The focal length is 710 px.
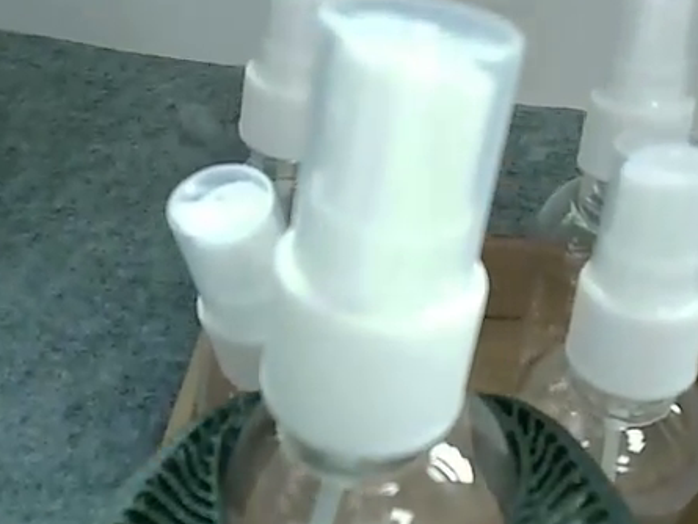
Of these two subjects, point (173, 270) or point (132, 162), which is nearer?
point (173, 270)

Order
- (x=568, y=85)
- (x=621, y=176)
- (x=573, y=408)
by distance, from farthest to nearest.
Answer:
(x=568, y=85), (x=573, y=408), (x=621, y=176)

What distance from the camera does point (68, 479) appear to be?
242mm

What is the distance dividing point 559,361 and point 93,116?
303 mm

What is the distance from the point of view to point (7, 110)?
1.256 feet

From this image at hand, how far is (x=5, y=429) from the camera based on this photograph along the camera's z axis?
10.14 inches

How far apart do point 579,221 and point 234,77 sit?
0.852 ft

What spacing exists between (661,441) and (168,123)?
0.964ft

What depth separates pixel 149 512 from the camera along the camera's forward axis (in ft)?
0.288

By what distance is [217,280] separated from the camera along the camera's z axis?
0.394ft

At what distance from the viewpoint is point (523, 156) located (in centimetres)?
32.1

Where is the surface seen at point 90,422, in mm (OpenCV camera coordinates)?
(-90, 56, 256)

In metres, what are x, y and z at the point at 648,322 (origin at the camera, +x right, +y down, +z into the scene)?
(0.049, 0.010, 0.113)

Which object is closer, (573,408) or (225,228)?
(225,228)

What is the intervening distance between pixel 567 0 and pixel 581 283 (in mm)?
215

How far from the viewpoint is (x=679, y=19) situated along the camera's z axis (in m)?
0.137

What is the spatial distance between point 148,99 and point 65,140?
0.151 feet

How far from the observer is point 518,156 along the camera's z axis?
0.322 m

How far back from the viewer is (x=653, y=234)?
108 millimetres

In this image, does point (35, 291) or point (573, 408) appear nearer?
point (573, 408)

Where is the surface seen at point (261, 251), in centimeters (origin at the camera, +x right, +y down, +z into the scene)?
(-1.4, -0.2, 11.6)

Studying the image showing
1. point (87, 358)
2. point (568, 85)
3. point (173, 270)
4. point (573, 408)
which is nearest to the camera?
point (573, 408)

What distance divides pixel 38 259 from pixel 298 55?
200 millimetres
